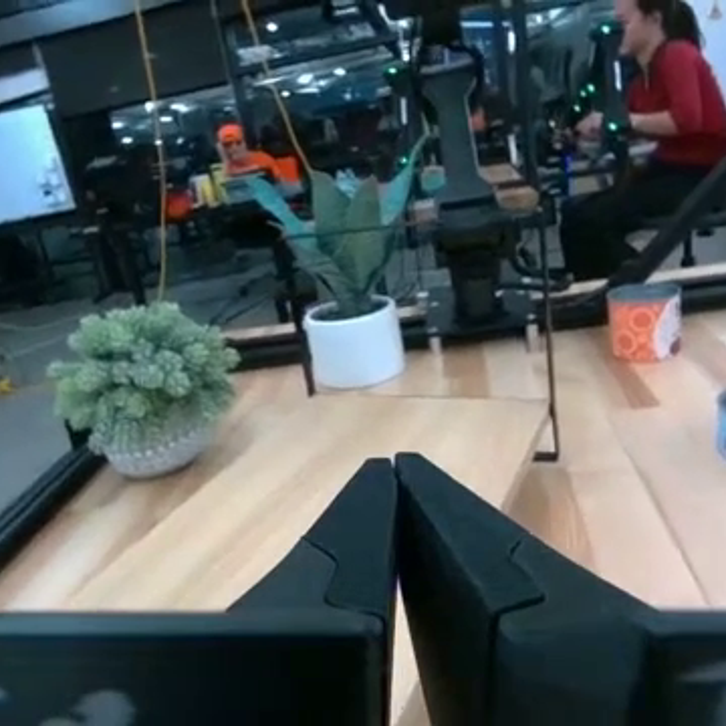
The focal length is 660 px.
How big is the sideways gap from the hand to the small green plant at (146, 386), and which way (inches)? Format: JSON Positive means right.

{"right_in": -5.9}

Along the gripper's pointing direction, how far is the fingertip plane from the small green plant at (146, 386) (inches)? Format: JSON

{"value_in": 14.4}

